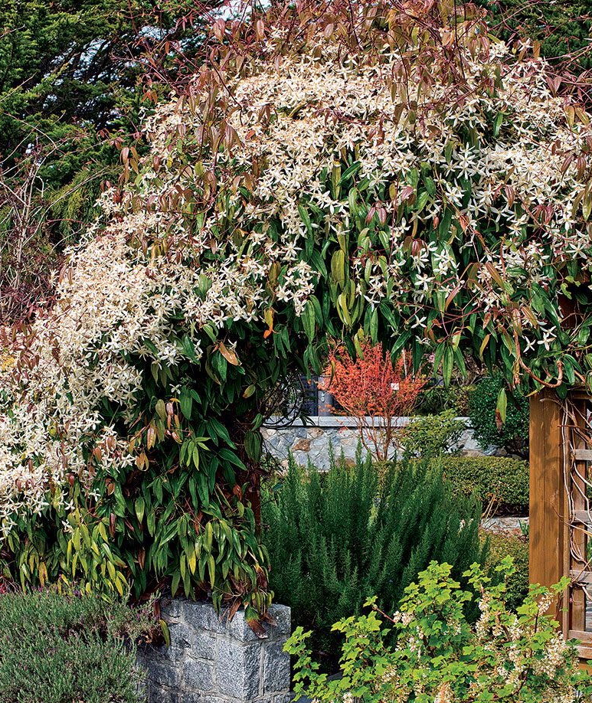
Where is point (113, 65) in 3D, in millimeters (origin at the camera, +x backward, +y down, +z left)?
(-12822, -5037, 3210)

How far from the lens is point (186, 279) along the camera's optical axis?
9.74ft

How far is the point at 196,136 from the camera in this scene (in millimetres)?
2924

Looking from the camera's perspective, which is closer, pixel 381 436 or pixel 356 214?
pixel 356 214

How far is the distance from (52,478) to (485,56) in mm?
2581

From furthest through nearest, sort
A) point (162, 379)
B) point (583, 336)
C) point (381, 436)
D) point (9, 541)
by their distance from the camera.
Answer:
1. point (381, 436)
2. point (9, 541)
3. point (162, 379)
4. point (583, 336)

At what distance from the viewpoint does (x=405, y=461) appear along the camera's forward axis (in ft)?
15.9

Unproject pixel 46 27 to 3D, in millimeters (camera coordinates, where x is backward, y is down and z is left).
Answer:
(-11222, -4998, 3847)

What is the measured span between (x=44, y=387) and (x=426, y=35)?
2.26 metres

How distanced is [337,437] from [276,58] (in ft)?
32.4

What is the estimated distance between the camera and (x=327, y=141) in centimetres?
277

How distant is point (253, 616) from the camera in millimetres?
3152

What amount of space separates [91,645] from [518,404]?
6.61 ft

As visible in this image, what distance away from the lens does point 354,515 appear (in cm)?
432

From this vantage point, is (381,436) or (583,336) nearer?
(583,336)

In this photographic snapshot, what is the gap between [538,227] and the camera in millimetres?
2535

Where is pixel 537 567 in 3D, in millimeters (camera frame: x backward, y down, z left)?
(-2895, 858, -960)

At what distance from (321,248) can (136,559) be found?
1.70 meters

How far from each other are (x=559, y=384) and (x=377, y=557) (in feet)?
5.98

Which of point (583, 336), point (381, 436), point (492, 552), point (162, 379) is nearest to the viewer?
point (583, 336)

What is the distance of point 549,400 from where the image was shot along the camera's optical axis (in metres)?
2.83

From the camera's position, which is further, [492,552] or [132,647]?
[492,552]

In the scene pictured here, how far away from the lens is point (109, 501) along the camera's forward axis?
332 cm
